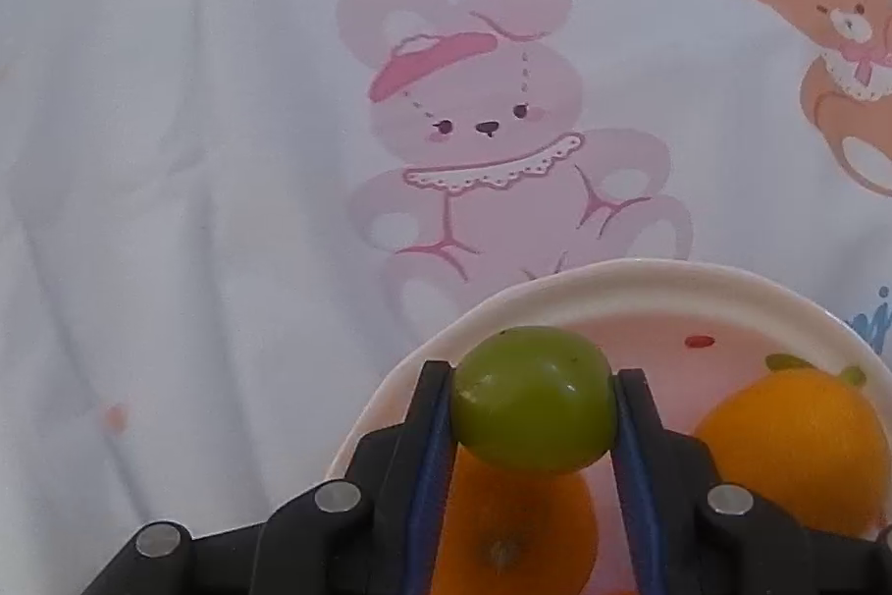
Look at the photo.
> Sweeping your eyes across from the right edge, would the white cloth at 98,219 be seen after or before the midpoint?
after
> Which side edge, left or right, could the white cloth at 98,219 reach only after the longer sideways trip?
right
